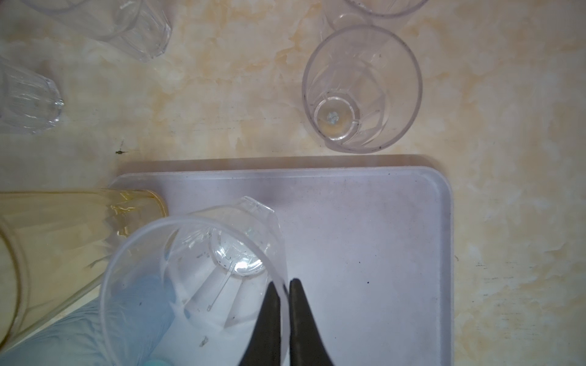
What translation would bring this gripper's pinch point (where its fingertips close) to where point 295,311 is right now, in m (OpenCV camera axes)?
(0.005, -0.005, -0.022)

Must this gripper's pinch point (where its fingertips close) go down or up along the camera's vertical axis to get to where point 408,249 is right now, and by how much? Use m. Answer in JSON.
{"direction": "down", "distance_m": 0.029}

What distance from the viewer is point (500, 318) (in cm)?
23.3

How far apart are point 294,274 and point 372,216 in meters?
0.108

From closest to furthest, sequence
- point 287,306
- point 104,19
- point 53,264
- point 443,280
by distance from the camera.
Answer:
1. point 287,306
2. point 53,264
3. point 104,19
4. point 443,280

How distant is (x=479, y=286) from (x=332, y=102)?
257 mm

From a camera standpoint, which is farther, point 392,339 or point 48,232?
point 392,339

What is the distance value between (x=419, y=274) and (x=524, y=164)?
164mm

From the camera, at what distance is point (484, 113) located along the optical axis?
229 mm

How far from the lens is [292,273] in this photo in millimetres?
233

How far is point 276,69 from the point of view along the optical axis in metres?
0.232

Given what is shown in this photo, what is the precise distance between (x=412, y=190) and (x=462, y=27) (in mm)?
178

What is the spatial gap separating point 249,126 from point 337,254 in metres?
0.168

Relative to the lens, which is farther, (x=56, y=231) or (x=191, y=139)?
(x=191, y=139)

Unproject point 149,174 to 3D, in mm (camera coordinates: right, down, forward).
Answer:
(-151, 0, 230)

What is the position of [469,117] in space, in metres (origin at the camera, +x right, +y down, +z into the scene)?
(0.207, -0.059, 0.229)

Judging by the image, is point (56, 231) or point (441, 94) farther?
point (441, 94)

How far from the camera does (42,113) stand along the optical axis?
0.233 metres

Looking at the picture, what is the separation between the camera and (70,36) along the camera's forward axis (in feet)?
0.773

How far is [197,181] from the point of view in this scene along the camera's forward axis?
0.764 ft

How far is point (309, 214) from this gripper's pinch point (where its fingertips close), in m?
0.140

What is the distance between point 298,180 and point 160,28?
214mm

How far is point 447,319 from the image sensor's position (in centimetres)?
22.6

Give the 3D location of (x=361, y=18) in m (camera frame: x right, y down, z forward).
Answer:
(0.055, -0.104, 0.146)

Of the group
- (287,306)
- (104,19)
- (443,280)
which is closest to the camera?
(287,306)

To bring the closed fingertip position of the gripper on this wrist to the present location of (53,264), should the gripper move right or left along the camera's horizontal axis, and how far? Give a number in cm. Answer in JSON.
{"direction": "left", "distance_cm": 12.1}

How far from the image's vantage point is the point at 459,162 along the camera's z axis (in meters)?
0.230
